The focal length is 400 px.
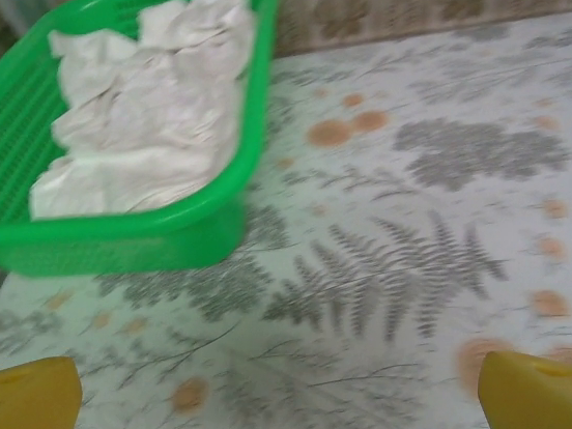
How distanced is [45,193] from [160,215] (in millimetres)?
215

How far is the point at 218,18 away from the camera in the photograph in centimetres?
41.7

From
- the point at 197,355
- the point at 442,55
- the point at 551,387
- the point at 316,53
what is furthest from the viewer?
the point at 316,53

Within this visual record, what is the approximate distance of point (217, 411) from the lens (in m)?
0.229

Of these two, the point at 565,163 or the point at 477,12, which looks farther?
the point at 477,12

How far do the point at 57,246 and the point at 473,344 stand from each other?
10.14 inches

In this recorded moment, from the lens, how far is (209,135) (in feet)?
1.156

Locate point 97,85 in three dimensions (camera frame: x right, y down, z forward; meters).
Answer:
(-0.212, -0.145, 0.449)

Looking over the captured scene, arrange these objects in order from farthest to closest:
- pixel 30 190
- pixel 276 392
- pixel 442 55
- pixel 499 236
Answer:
pixel 442 55, pixel 30 190, pixel 499 236, pixel 276 392

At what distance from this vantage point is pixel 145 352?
260 mm

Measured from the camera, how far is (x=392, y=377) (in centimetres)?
22.7

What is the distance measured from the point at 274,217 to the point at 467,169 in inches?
6.16

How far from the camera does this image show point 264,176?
0.354m

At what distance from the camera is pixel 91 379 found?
0.832 feet

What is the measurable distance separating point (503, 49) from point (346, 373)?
0.373m

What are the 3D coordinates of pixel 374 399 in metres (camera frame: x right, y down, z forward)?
(0.049, 0.102, 0.221)

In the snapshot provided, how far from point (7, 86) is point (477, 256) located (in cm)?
41.8

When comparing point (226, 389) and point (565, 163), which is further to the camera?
point (565, 163)

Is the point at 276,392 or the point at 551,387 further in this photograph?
the point at 276,392

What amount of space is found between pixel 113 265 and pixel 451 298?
230 millimetres

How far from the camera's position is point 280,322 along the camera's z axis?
26.0 centimetres

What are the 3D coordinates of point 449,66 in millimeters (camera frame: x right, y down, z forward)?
(165, -150, 418)

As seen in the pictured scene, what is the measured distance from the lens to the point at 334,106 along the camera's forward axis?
405 millimetres
